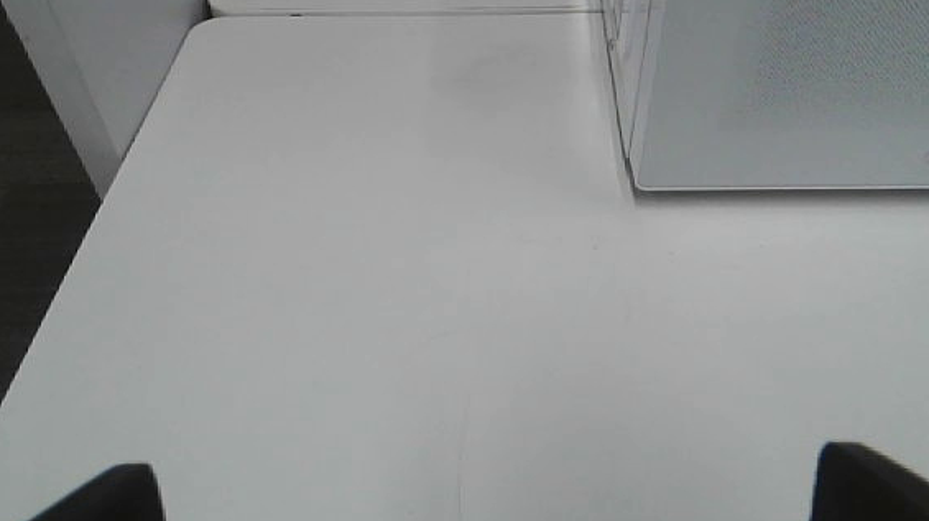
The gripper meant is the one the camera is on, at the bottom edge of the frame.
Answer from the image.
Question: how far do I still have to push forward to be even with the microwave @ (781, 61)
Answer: 0.366 m

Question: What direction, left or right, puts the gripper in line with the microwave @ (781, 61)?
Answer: Right

